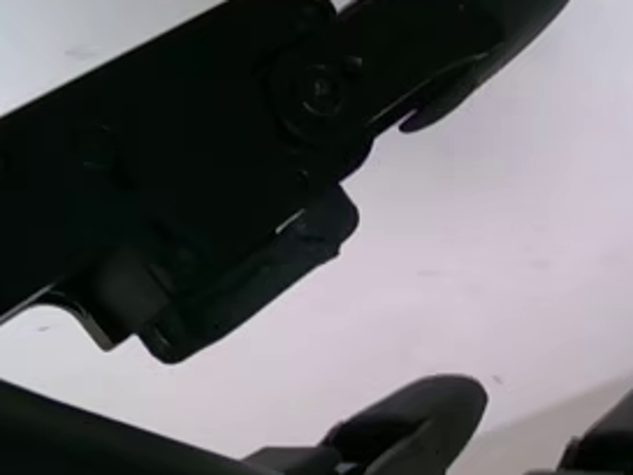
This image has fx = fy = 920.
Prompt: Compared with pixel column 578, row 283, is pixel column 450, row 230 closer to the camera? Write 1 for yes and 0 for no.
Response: 1

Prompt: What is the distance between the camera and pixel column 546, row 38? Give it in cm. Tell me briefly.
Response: Estimated at 36.7 cm.

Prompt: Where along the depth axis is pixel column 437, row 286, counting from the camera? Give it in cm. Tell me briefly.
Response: Around 49.4 cm.

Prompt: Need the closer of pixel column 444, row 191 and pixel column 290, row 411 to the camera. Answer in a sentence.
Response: Pixel column 444, row 191 is the nearer one.

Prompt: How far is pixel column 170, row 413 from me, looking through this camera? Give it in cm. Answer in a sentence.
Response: It's 52.8 cm away.

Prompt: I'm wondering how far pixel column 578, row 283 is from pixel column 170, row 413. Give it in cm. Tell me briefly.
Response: Approximately 25.1 cm.

